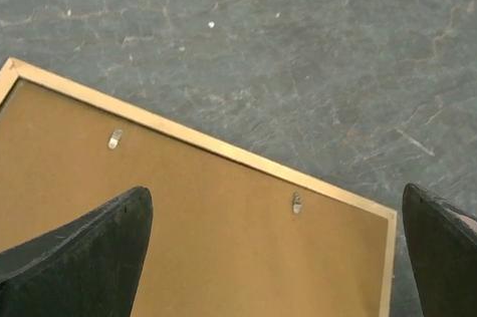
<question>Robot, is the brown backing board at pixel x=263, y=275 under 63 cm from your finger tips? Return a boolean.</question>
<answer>true</answer>
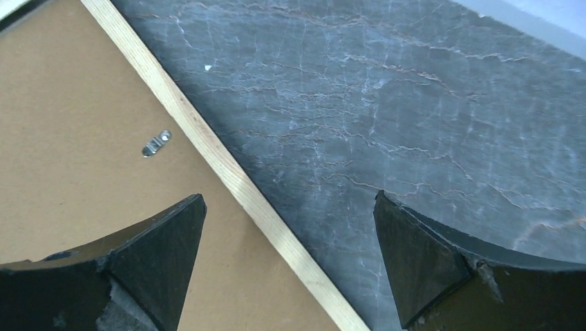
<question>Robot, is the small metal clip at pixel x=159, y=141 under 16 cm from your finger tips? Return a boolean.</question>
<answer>true</answer>
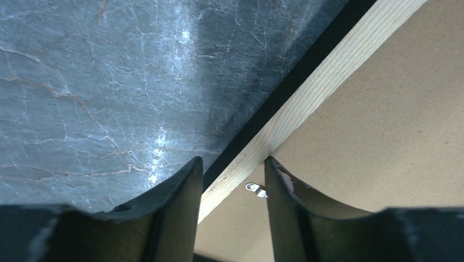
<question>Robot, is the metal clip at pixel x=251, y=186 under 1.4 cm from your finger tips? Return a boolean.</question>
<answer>false</answer>
